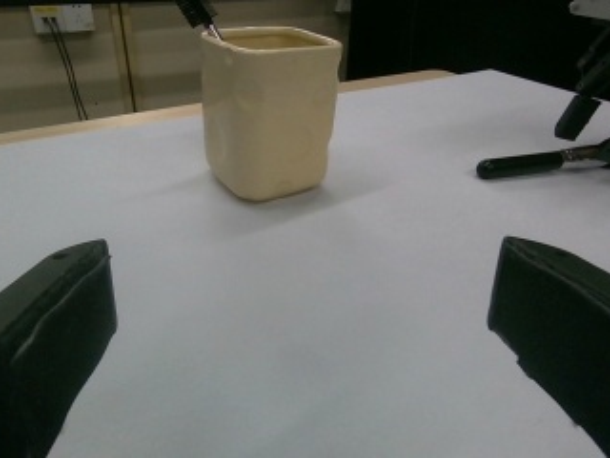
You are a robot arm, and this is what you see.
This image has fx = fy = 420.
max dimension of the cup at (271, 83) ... 0.135 meters
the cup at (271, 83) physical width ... 0.092 meters
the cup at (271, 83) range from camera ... 0.257 meters
